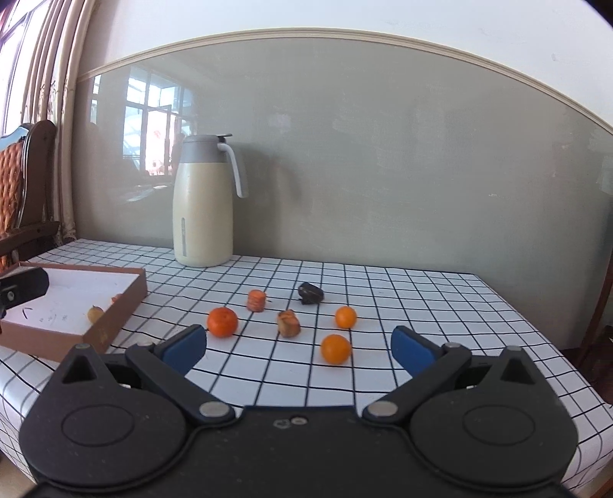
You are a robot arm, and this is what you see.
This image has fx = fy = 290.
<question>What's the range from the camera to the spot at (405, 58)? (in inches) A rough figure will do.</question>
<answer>21 inches</answer>
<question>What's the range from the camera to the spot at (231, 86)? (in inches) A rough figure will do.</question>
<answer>23 inches</answer>
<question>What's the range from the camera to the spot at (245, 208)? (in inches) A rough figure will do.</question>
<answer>27 inches</answer>
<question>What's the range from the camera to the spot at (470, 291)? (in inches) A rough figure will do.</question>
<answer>21 inches</answer>
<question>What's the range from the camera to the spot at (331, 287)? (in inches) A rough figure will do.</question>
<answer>21 inches</answer>
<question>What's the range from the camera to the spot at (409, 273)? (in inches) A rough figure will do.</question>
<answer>24 inches</answer>
